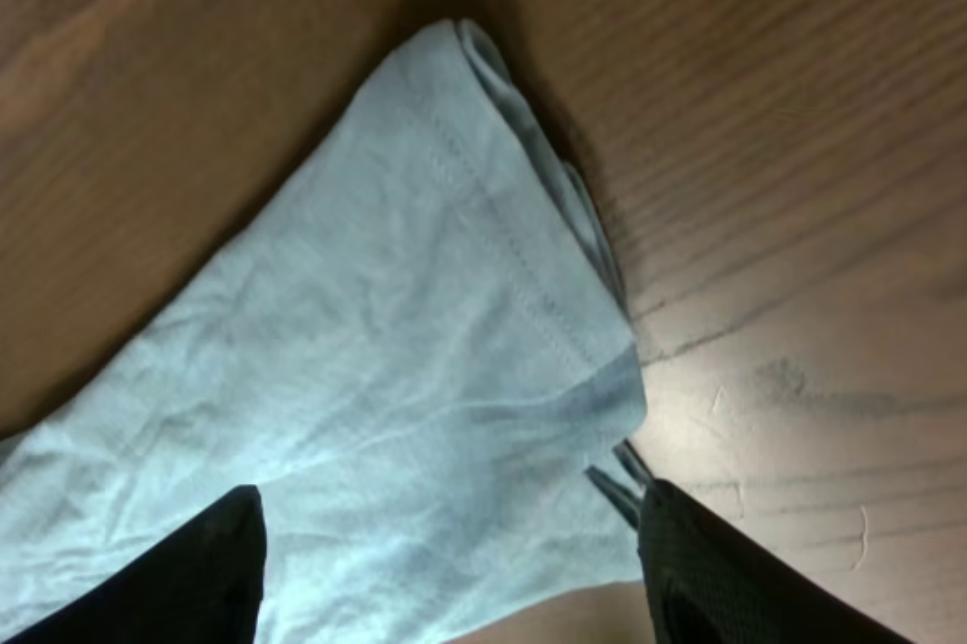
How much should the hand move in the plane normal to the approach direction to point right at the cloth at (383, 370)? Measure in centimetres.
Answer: left: 2.3 centimetres, down: 3.1 centimetres
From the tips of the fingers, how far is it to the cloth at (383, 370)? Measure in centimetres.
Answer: 11.2 centimetres
